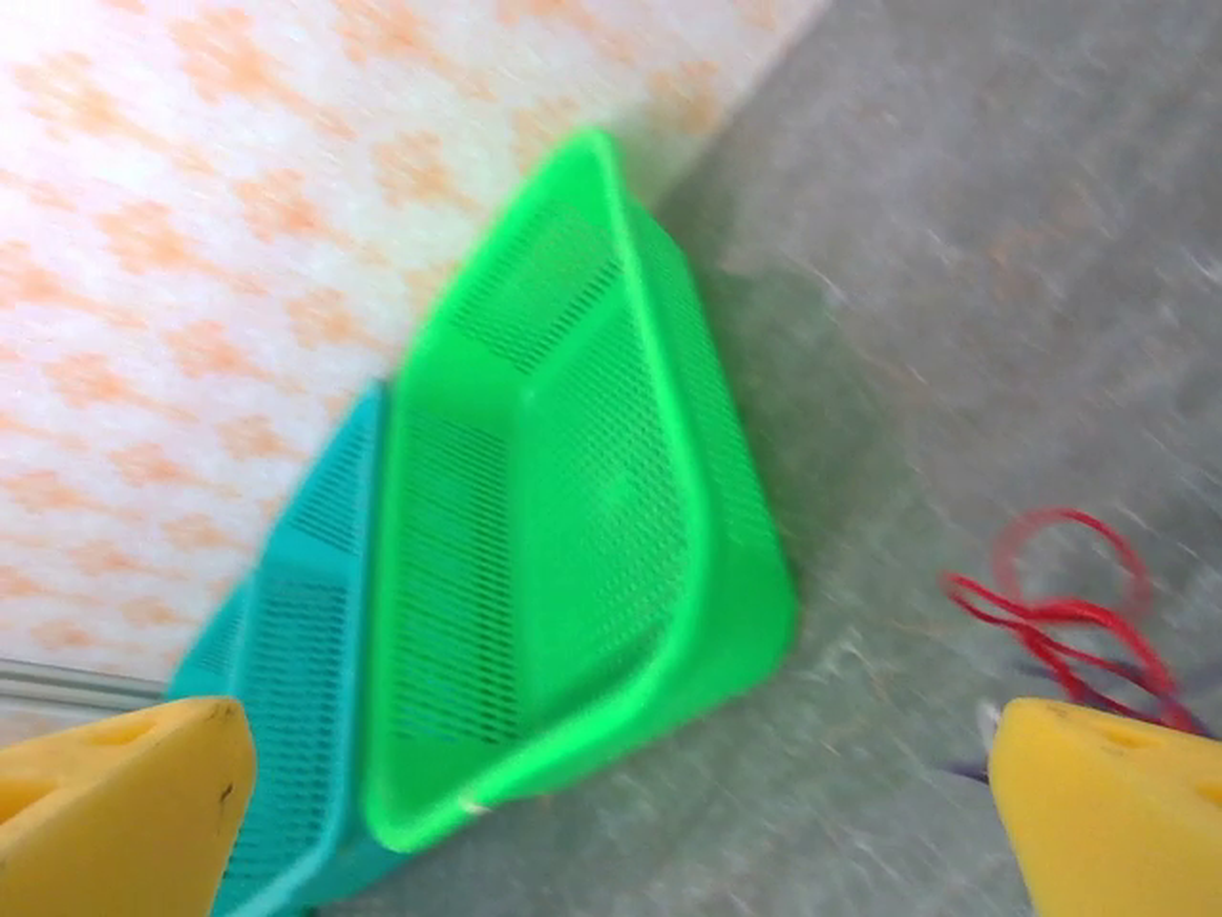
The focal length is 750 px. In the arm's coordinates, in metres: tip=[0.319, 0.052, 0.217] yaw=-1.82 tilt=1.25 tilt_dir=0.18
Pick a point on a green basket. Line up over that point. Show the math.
Green basket: pixel (583, 583)
Where the gripper would land: (1207, 845)
Offset right in the image ≈ -0.262 m
Offset up in the image ≈ 0.160 m
Image right, in the arm's axes = (cos(yaw), sin(yaw)) = (cos(-1.82), sin(-1.82)) = (-0.247, -0.969)
Image up, in the arm's axes = (-sin(yaw), cos(yaw)) = (0.969, -0.247)
Move = offset right × image right + offset up × image up = -0.262 × (-0.247, -0.969) + 0.160 × (0.969, -0.247) = (0.220, 0.214) m
Goal = tip + move = (0.319, 0.052) + (0.220, 0.214) = (0.539, 0.266) m
Length of the move = √(0.220² + 0.214²) = 0.307 m
Lined up already (within 0.02 m)? 0.307 ≥ 0.02, so no
